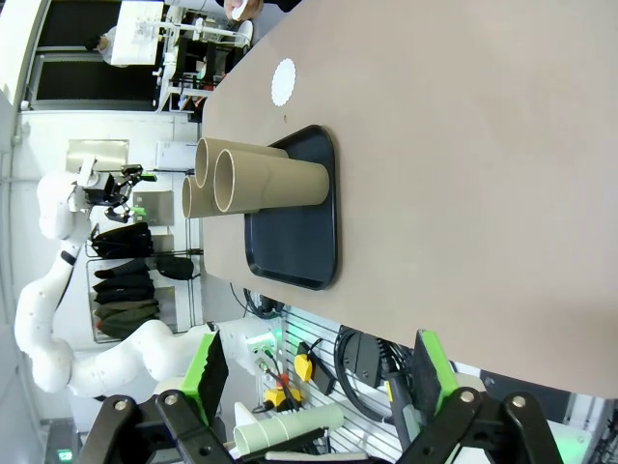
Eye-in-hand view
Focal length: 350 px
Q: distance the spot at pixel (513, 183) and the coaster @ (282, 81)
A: Approximately 20.0 inches.
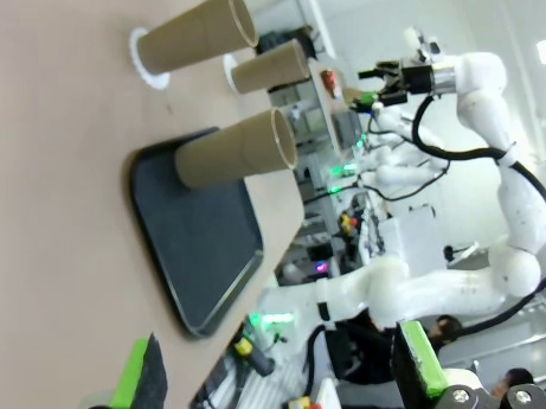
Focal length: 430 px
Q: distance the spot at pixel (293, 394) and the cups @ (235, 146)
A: Approximately 36.0 inches.
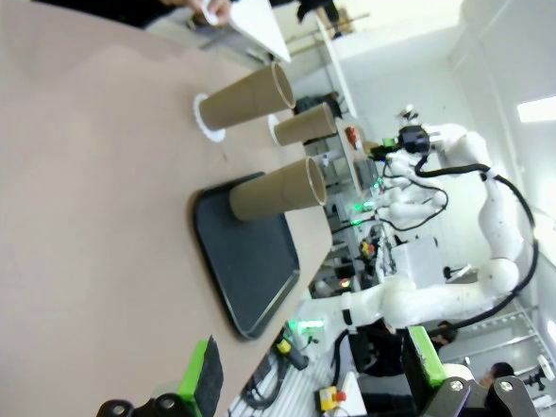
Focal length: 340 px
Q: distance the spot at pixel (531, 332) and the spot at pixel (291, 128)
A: Approximately 167.5 inches.
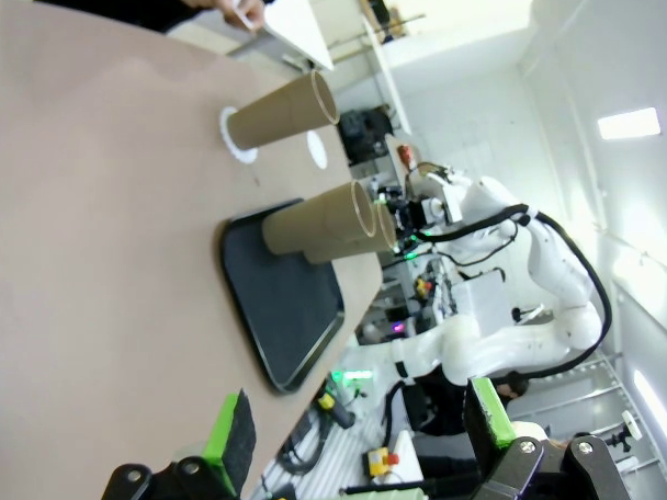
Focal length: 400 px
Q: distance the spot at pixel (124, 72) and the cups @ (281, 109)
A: Approximately 9.1 inches.
